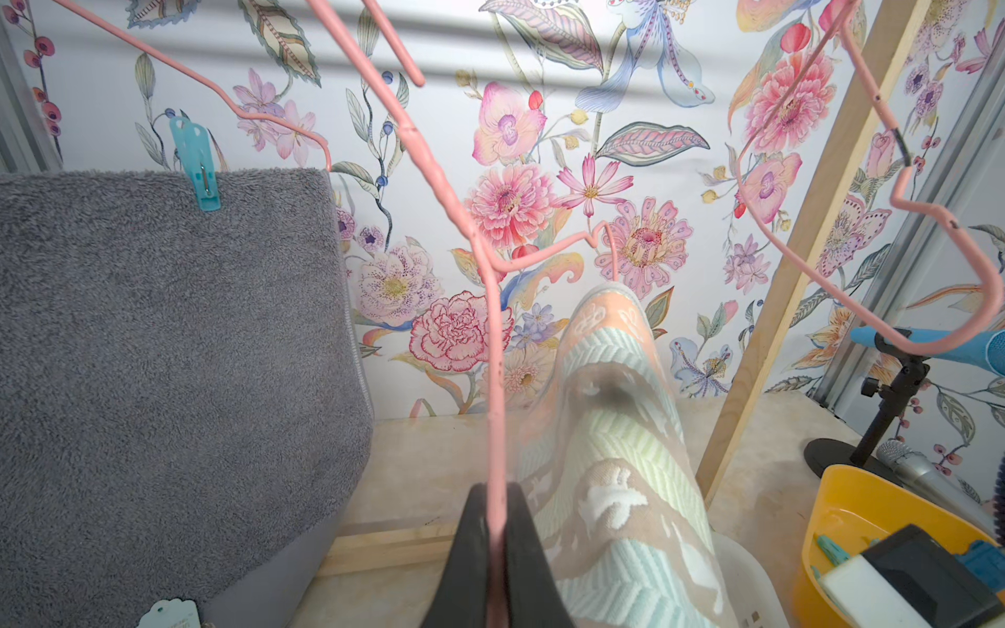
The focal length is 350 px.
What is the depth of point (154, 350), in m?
0.248
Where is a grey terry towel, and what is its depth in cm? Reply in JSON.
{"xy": [163, 354], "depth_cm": 25.3}
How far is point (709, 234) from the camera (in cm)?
54.3
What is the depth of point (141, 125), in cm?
37.5
